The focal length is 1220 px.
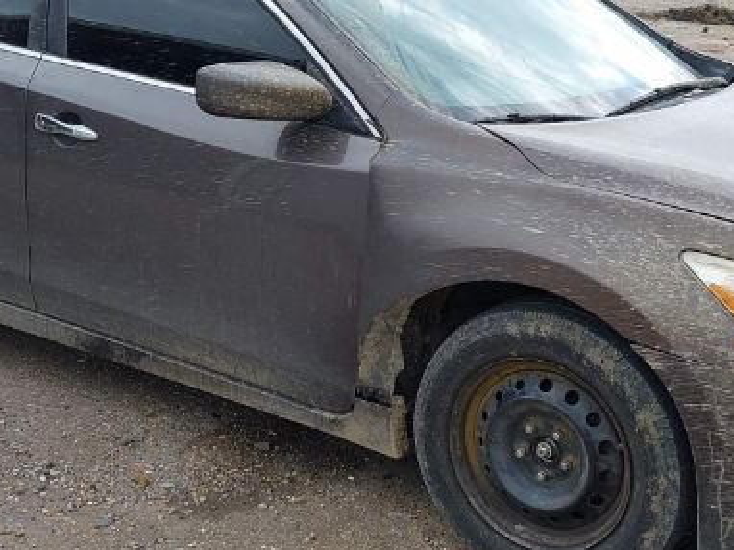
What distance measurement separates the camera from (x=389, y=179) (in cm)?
310

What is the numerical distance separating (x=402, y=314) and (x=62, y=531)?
113 cm

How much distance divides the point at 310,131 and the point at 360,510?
1.09m

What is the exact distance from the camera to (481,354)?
3.01 meters

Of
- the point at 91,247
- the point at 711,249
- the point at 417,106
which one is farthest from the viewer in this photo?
the point at 91,247

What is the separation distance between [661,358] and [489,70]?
1.10 m

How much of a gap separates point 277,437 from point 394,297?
100cm

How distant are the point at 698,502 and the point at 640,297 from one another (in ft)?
1.63

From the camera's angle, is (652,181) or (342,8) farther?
(342,8)

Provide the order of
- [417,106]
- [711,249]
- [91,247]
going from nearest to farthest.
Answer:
[711,249], [417,106], [91,247]

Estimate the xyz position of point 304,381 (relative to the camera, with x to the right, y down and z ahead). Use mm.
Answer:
(-171, 294, 3383)

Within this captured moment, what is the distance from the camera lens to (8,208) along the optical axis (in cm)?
397

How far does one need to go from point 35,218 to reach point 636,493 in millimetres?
2093

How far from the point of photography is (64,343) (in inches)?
158

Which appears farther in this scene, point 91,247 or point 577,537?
point 91,247

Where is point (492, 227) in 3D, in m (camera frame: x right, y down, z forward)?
(0.30, -0.11, 2.93)

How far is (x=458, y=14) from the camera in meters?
3.63

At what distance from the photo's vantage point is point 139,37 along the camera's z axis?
367cm

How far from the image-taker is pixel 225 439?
391 cm

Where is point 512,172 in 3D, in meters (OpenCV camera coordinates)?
(0.36, -0.25, 2.98)

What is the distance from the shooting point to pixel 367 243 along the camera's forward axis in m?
3.15

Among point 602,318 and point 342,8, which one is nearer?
point 602,318

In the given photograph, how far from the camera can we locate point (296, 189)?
3259 mm
